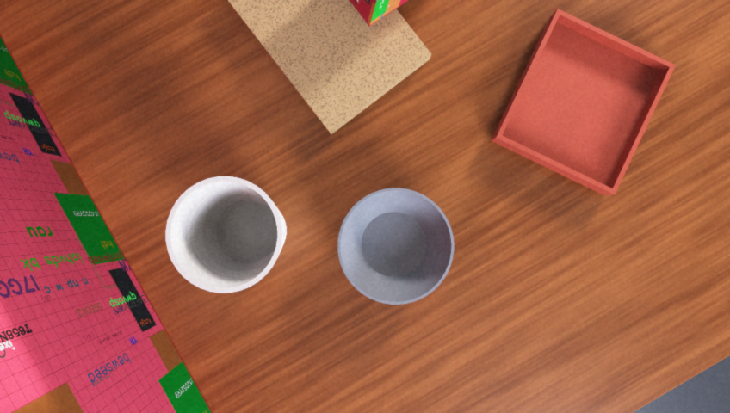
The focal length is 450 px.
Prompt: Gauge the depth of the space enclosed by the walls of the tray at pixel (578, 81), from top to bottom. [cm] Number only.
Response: 1

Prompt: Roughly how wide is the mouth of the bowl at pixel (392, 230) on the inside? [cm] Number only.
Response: 8

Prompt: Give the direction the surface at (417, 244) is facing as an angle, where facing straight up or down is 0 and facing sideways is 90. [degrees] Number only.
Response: 0

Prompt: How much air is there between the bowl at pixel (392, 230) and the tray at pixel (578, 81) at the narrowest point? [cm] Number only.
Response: 7

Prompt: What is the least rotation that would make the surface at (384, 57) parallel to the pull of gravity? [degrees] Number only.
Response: 90

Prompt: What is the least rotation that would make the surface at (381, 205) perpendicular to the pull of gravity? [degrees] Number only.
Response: 52

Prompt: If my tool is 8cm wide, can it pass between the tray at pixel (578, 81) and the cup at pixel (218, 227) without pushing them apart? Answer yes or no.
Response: yes

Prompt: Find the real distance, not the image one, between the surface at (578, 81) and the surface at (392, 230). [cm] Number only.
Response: 19

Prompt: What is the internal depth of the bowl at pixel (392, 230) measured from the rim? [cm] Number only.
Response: 2

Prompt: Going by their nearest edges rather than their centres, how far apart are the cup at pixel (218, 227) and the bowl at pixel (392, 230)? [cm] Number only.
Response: 4

